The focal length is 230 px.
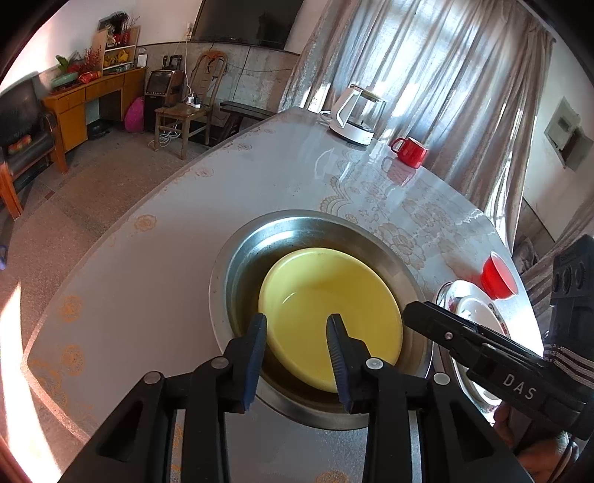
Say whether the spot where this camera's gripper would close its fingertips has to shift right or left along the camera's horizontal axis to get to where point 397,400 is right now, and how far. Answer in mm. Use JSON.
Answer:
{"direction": "right", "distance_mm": 33}

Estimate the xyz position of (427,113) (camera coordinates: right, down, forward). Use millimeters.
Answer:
(1037, -1131, 1279)

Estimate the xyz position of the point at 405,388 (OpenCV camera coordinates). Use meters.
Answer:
(0.040, 0.047, 0.066)

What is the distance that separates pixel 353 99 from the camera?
0.47 m

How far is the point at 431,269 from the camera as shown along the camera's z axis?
308mm

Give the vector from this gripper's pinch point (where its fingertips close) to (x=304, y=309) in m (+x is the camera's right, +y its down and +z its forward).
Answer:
(0.008, 0.006, 0.052)

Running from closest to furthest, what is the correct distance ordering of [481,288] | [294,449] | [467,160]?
[294,449], [481,288], [467,160]

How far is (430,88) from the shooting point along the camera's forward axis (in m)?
1.12

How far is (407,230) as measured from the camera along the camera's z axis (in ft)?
1.16

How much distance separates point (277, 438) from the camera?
4.90 inches

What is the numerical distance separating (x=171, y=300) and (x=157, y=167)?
1.80 metres

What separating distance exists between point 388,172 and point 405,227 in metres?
0.23

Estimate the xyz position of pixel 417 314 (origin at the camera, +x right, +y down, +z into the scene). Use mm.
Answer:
(82, 37, 133)

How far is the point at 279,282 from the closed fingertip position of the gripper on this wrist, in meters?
0.04

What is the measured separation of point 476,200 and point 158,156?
2669 millimetres

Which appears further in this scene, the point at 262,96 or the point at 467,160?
the point at 262,96

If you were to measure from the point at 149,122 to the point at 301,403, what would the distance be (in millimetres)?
2639

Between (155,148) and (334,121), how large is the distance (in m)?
1.83

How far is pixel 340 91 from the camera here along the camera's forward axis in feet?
4.61

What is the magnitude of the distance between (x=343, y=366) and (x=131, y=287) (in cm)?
17.8

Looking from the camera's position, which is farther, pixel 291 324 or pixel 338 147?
pixel 338 147

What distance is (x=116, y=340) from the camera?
12.7 centimetres

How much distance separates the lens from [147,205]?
0.713ft

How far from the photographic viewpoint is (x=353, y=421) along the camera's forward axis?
9.4 cm

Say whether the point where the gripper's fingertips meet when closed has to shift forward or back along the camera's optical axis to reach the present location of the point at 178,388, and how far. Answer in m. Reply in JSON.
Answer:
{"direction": "back", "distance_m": 0.065}

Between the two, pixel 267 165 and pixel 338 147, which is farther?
pixel 338 147

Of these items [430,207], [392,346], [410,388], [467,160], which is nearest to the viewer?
[410,388]
